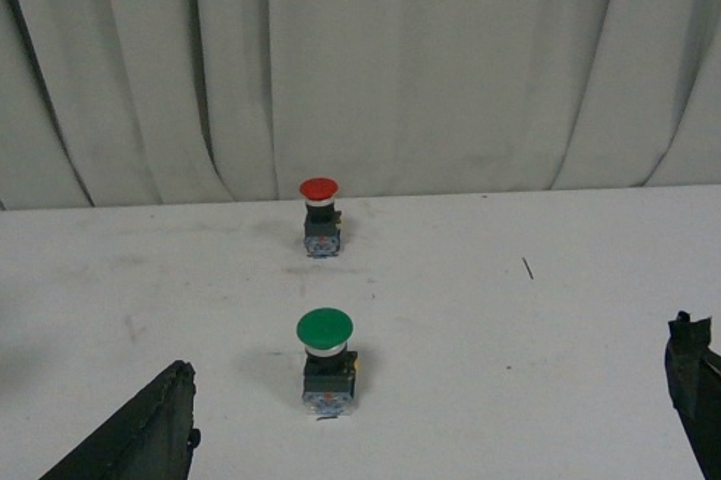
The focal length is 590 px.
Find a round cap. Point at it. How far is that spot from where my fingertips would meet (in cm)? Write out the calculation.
Where the fingertips would meet: at (408, 363), depth ~ 10.0 cm
Round cap: at (324, 328), depth ~ 39.9 cm
Ahead = object depth - fingertip depth = 39.9 - 10.0 = 29.9 cm
Right of the fingertips ~ -3.4 cm
Down from the fingertips ~ 4.3 cm
Straight-line distance = sqrt(ahead**2 + right**2 + down**2) = sqrt(29.9**2 + (-3.4)**2 + 4.3**2) = 30.4 cm
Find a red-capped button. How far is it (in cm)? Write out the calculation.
Pixel: (318, 189)
Opposite edges: (301, 192), (337, 185)
Span in pixels = sqrt((337 - 301)**2 + (192 - 185)**2) = 37 px
Physical span ~ 3.7 cm
Distance from the camera = focal length * physical span / span in pixels = 590 * 3.7 / 37 = 59.0 cm
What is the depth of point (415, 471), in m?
0.388
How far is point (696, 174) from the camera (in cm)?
71.9
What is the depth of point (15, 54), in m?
0.599
